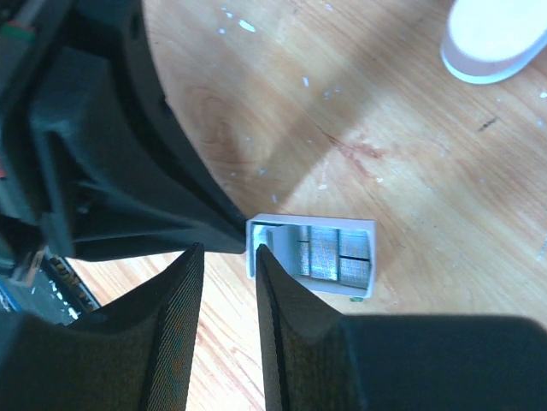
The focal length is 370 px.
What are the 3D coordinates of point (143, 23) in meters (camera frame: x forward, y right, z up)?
(0.105, -0.039, 0.054)

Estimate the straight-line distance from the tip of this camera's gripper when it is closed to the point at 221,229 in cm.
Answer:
1.1

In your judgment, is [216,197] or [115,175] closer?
[115,175]

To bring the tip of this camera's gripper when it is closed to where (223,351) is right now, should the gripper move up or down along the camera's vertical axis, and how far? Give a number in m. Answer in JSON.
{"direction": "down", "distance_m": 0.067}

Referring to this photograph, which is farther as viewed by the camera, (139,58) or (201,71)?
(201,71)

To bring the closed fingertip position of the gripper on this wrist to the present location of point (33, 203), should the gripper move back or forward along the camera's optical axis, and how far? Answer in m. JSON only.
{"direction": "back", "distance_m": 0.053}

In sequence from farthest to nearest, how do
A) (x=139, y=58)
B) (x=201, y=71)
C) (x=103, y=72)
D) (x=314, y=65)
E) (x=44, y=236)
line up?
(x=201, y=71), (x=314, y=65), (x=44, y=236), (x=139, y=58), (x=103, y=72)

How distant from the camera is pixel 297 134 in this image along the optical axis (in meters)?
0.165

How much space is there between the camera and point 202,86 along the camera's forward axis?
18.0 cm

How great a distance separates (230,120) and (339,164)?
0.189 feet

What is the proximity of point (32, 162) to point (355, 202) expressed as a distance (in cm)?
12.1

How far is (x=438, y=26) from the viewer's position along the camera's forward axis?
134 millimetres

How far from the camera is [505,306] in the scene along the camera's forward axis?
0.145m

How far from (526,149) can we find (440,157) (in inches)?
1.03

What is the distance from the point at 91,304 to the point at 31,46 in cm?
23.0

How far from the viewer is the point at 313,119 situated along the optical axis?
6.32 inches

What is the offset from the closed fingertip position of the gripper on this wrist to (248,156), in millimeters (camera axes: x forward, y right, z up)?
(30, 6, 42)

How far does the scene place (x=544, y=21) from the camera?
0.091 metres

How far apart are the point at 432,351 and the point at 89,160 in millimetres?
80

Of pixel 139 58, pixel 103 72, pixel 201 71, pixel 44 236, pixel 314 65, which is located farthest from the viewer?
pixel 201 71

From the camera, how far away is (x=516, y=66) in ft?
0.397

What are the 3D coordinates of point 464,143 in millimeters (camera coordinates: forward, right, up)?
(139, 69, 23)

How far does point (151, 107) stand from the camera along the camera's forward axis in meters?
0.118

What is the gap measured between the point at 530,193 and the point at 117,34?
0.464 ft

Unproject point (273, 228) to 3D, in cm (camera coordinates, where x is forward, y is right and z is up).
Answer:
(16.4, -0.1, -1.0)

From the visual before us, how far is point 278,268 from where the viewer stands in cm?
11.5

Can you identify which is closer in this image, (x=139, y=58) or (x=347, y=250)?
(x=139, y=58)
